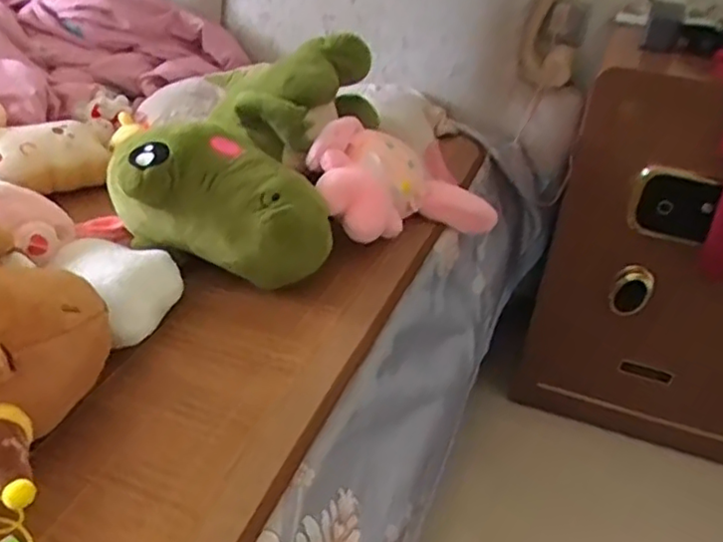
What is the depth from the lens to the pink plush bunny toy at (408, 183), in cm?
96.1
